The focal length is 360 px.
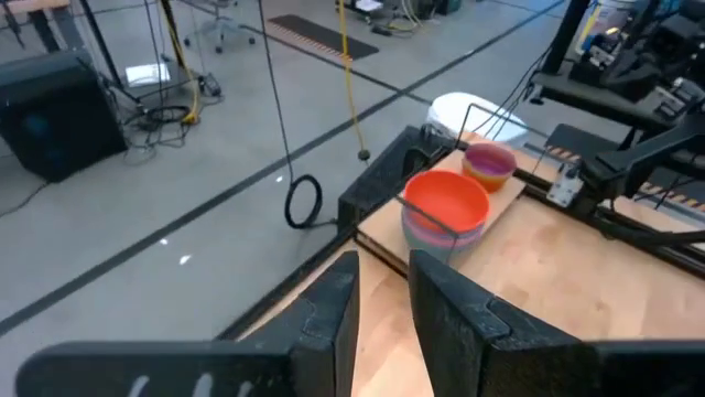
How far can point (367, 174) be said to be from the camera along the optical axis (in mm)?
1342

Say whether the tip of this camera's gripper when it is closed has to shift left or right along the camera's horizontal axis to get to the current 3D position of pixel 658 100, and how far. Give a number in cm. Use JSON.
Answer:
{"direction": "right", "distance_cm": 47.6}

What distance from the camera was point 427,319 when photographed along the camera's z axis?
0.09 metres

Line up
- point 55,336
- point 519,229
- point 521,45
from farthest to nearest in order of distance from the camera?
point 521,45 → point 55,336 → point 519,229

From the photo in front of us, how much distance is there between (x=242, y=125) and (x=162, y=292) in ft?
4.35

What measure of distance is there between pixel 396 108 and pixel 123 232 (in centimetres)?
197.8

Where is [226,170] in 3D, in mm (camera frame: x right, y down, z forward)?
(-775, -190, 2141)

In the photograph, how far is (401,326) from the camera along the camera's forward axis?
62.2cm

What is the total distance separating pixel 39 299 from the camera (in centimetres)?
148.9

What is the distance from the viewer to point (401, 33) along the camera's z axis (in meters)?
3.87

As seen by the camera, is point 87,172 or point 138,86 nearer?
point 87,172

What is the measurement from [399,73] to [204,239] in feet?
7.41

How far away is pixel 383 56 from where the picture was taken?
11.187 feet

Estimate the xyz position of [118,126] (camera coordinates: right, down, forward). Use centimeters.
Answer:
(-142.8, -45.6, 212.8)

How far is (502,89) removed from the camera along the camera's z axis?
3089 millimetres

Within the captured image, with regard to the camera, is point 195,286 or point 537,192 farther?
point 195,286

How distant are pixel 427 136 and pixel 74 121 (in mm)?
1885

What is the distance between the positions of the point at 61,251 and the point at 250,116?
140.2 centimetres

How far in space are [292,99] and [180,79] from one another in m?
0.86

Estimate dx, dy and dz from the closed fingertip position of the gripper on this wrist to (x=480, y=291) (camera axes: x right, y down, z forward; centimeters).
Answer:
(1.6, 0.0, -3.5)

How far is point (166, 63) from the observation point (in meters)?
2.74

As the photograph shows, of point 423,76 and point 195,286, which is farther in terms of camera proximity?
point 423,76

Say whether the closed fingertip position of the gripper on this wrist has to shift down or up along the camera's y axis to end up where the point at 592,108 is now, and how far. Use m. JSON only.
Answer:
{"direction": "up", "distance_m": 0.290}

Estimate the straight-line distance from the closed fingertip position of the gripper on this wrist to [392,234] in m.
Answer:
0.63

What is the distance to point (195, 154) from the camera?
222.0cm

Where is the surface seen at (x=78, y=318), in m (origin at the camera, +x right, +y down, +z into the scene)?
(-1.134, 0.475, 1.445)

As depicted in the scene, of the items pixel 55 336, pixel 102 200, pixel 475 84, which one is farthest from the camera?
pixel 475 84
